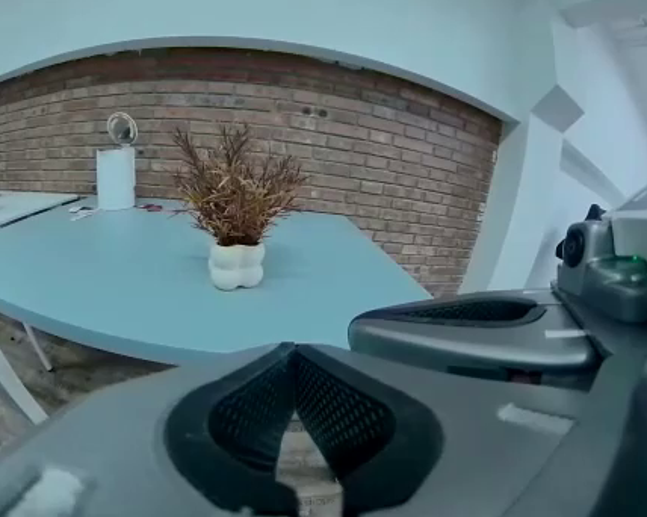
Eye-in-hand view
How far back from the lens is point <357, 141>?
91.5 cm
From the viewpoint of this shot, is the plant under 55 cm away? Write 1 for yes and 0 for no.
1
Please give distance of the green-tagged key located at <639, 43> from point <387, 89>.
I don't see a green-tagged key.
